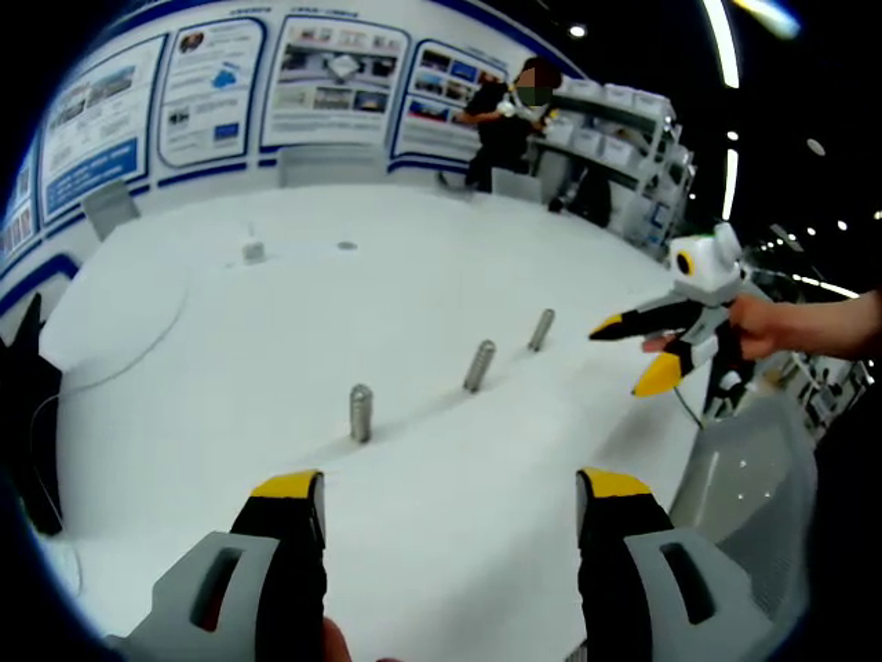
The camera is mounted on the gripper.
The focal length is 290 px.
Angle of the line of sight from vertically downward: 54 degrees
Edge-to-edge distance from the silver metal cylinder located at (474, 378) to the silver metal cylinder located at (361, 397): 0.10 metres
